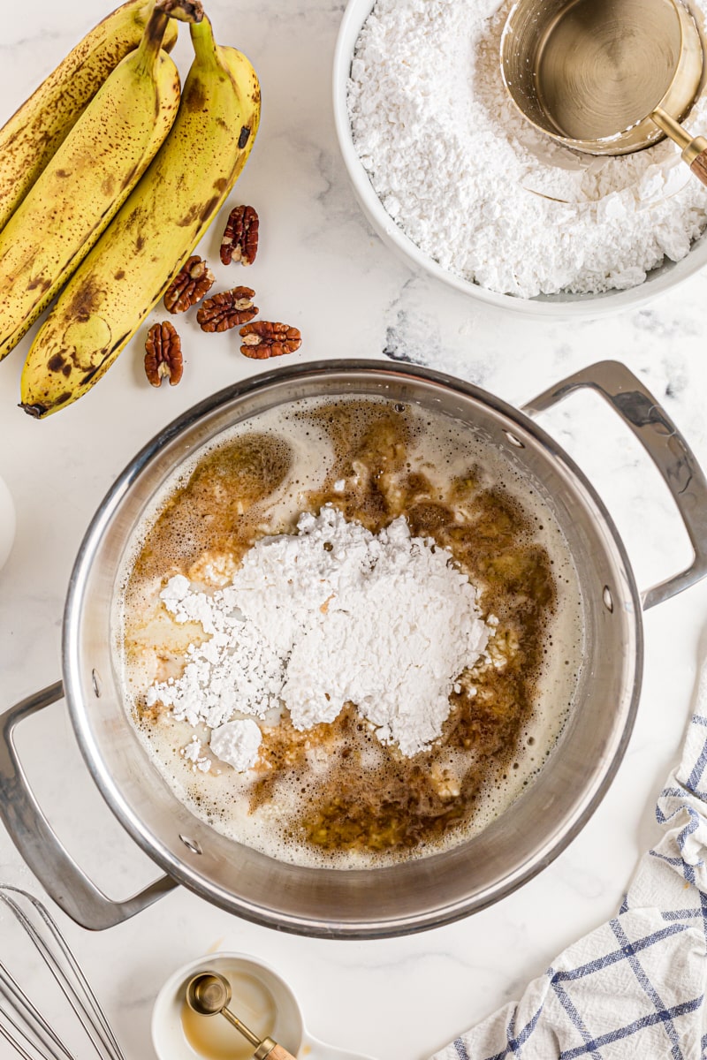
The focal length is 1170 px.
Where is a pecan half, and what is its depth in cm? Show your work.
Position in the image: (163, 354)
Endpoints: (161, 383), (163, 322)
Size in the image = √((163 - 161)² + (383 - 322)²) = 61 px
Real size ≈ 2.8 cm
Depth = focal length × real size / size in the image = 1170 × 2.8 / 61 = 53.7 cm
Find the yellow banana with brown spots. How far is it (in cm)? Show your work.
Position in the image: (148, 230)
Endpoints: (37, 414), (247, 62)
Size in the image = √((247 - 37)² + (414 - 62)²) = 410 px
Real size ≈ 17.4 cm
Depth = focal length × real size / size in the image = 1170 × 17.4 / 410 = 49.7 cm
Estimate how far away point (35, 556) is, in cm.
54.8
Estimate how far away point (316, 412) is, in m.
0.540
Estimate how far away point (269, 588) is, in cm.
53.8
